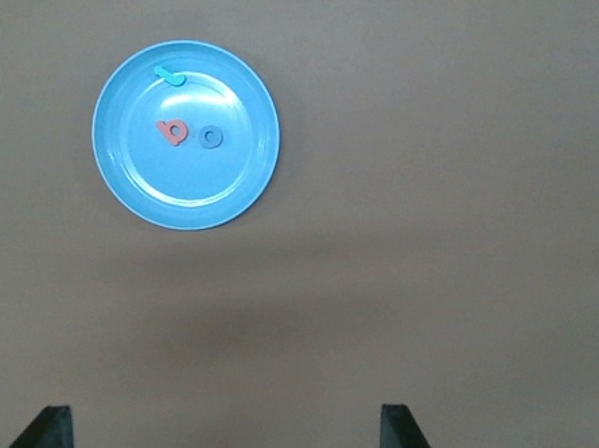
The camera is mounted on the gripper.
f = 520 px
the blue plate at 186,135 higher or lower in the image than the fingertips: Higher.
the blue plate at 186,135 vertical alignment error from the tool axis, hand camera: 117 mm up.
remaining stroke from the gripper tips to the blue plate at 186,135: 413 mm.
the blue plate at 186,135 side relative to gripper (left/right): Left.
